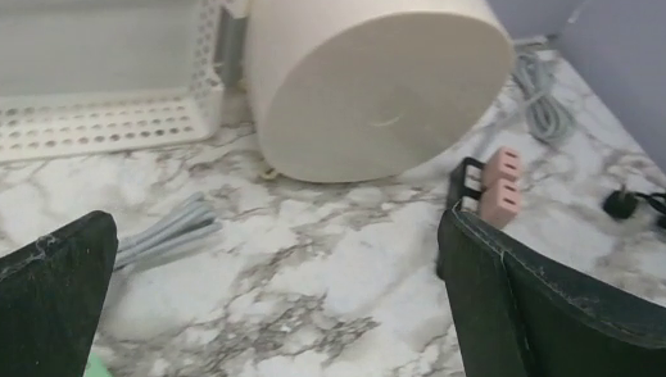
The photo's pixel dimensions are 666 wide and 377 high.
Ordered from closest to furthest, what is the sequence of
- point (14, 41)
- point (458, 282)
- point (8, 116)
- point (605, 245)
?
point (458, 282)
point (14, 41)
point (8, 116)
point (605, 245)

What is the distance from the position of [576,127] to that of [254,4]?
0.554m

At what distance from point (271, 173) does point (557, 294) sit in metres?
0.499

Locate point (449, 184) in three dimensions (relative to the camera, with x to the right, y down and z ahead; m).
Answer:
(0.135, -0.006, 0.652)

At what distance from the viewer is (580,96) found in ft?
2.892

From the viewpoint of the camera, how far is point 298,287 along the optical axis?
20.62 inches

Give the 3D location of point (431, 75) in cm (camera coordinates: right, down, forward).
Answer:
(8.4, -9.7, 47.4)

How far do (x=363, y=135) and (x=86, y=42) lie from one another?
0.900ft

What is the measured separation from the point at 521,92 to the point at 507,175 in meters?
0.281

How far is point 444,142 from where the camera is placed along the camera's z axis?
58.0 centimetres

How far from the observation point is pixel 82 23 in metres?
0.480

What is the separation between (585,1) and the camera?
0.919 m

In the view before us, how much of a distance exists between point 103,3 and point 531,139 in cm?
57.3

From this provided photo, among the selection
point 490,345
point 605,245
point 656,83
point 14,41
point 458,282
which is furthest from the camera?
point 656,83

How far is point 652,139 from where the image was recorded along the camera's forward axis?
2.887ft

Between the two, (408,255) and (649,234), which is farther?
(649,234)

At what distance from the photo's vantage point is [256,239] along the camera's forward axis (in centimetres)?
53.8

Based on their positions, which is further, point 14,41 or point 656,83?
point 656,83

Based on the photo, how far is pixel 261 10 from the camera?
1.543 ft

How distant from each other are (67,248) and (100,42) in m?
0.451

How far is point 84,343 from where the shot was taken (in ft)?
0.419

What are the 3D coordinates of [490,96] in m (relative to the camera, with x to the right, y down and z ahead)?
(0.149, -0.088, 0.529)

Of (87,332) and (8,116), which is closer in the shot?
(87,332)
